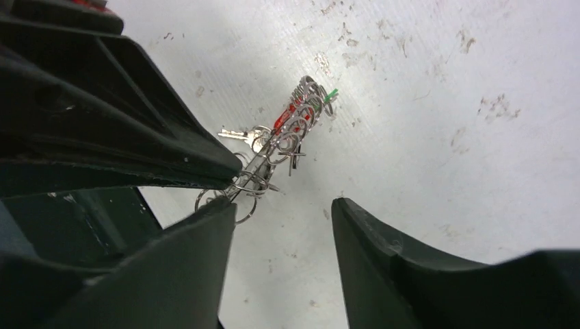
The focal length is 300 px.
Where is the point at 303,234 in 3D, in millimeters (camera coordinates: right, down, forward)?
(16, 71, 302)

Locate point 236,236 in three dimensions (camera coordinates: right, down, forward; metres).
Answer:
(-0.053, 0.074, 0.307)

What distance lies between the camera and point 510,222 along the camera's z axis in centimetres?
29.0

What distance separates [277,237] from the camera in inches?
11.98

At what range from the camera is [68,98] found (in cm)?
8.5

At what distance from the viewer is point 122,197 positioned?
309 mm

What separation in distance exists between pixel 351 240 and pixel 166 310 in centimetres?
6.8

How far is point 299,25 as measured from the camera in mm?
280

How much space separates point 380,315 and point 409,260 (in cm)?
2.4

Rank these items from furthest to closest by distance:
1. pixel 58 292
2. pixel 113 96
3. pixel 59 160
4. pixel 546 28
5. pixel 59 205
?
pixel 59 205
pixel 546 28
pixel 113 96
pixel 59 160
pixel 58 292

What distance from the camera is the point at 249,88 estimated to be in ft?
0.948

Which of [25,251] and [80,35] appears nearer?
[80,35]

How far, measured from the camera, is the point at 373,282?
8.6 cm

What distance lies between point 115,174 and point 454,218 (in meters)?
0.298

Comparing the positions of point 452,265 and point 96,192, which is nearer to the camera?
point 452,265

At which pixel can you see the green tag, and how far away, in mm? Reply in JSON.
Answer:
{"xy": [332, 94], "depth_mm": 285}

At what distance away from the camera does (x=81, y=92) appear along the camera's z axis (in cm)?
8.9

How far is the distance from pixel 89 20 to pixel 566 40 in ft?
1.218
